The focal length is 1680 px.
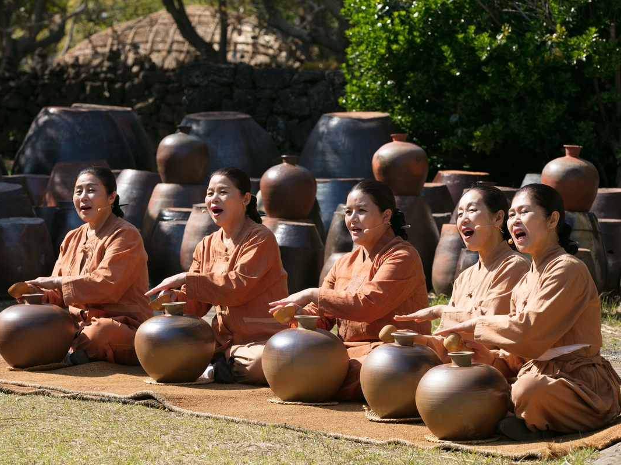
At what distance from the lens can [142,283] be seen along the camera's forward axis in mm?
10030

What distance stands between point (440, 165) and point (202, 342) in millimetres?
11850

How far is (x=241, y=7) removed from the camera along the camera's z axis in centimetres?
3915

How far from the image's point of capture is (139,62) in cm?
3031

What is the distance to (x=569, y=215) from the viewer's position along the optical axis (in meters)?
13.6

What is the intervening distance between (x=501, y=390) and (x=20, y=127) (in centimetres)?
2489

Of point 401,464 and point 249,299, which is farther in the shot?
point 249,299

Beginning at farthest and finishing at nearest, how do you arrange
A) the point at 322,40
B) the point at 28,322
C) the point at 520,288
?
the point at 322,40
the point at 28,322
the point at 520,288

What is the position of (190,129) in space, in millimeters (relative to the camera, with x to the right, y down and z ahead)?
(-1287, -1103, 18077)

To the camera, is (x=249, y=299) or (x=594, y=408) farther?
(x=249, y=299)

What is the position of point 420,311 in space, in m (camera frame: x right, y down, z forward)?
(0.49, 0.35, 7.50)

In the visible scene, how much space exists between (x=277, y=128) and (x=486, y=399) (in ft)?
61.4

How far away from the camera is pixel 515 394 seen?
263 inches

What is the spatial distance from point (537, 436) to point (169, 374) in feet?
8.22

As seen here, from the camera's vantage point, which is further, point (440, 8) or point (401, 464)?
point (440, 8)

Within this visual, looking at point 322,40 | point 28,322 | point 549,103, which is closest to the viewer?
point 28,322

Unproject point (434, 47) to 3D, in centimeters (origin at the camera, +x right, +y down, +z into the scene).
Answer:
(137, -204, 1861)

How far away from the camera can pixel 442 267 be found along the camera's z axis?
552 inches

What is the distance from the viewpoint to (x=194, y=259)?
32.3ft

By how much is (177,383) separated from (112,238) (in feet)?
4.44

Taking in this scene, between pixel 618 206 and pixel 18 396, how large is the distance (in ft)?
26.8

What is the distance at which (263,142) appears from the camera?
1997 centimetres

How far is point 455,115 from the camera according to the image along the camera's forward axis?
725 inches
